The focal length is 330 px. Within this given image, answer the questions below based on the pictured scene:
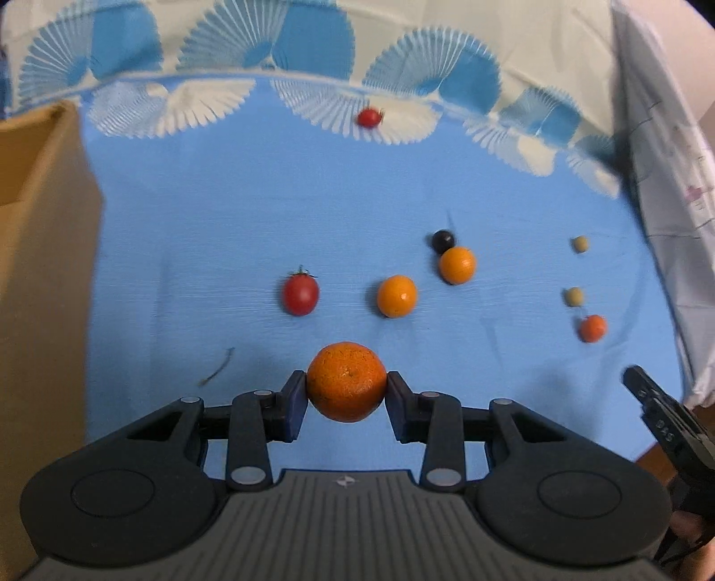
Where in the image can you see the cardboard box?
(40, 267)

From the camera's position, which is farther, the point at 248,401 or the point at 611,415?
the point at 611,415

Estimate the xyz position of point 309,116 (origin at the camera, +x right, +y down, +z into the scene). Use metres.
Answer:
(-0.053, -0.247, 0.403)

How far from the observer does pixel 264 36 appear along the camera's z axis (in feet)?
1.20

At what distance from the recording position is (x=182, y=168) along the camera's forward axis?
31.5 cm

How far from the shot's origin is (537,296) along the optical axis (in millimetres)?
364

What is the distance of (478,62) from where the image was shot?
45.4cm

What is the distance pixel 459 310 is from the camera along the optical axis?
0.32 metres

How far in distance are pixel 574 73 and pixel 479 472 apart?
2.572ft

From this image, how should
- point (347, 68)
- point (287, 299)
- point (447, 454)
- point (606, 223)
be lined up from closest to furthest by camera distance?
point (447, 454) → point (287, 299) → point (347, 68) → point (606, 223)

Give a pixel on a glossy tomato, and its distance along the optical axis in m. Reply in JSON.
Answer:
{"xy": [300, 294], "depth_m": 0.264}

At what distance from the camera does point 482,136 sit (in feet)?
1.65

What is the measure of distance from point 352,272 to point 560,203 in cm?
44.1

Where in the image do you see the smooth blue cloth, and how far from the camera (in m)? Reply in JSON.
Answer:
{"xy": [223, 223], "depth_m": 0.298}

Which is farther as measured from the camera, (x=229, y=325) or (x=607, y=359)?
(x=607, y=359)

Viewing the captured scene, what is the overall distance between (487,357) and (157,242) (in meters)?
0.34

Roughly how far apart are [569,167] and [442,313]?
0.57m

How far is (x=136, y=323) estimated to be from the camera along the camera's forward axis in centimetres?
23.5

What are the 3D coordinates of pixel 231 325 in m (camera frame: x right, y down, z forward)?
(-0.095, 0.021, 0.258)

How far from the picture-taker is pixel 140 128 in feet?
1.07
